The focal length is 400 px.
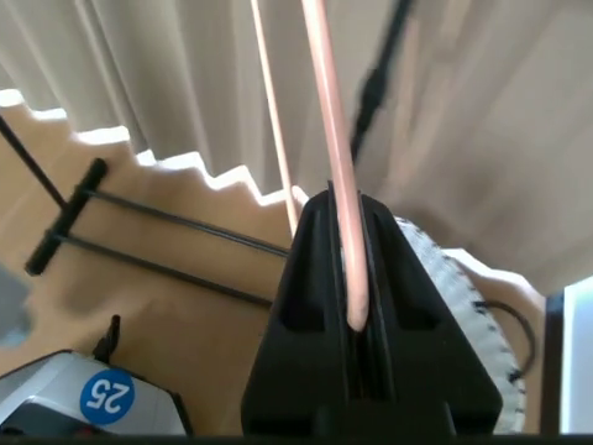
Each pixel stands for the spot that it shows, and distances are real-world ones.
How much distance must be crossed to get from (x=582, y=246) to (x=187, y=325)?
3.376ft

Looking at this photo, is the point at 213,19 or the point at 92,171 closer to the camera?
the point at 213,19

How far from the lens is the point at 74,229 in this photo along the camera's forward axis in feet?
3.724

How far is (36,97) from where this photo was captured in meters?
1.174

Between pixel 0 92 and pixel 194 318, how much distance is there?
0.843 m

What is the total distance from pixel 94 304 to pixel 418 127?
92.8cm

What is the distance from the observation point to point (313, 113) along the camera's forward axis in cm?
95.2

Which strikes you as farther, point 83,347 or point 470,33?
point 83,347

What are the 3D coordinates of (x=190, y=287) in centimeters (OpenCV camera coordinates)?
(-28.2, 17.5, 109.6)

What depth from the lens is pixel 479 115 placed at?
84.9 centimetres

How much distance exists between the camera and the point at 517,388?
65.6 centimetres

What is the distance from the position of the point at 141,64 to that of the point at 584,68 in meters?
0.900

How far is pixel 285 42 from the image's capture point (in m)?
0.816

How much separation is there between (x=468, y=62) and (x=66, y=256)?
1086 millimetres

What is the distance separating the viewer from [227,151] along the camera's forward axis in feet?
3.885

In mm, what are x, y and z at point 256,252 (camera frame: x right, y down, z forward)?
(-112, 86, 1148)

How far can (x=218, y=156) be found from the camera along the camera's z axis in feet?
3.893

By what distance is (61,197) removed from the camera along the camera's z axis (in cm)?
112.9

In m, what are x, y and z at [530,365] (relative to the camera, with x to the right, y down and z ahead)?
(0.641, 0.391, 1.062)

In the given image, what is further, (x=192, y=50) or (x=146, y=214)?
(x=146, y=214)

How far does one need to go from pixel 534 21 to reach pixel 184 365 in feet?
3.402
